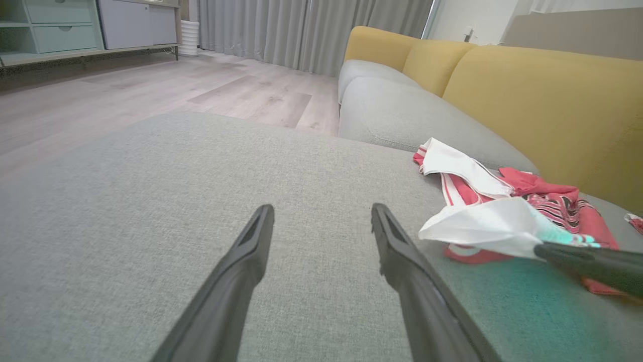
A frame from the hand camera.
Comparing how far the spot at column 260, row 145 and the spot at column 516, row 241 are from the camera, the farther is the spot at column 260, row 145.
A straight line from the spot at column 260, row 145 to the spot at column 516, row 241 would be 32.5 cm long.
The depth at the spot at column 143, row 106 is 137.0 cm.
In camera coordinates, the spot at column 67, row 317 has a depth of 14.8 cm.
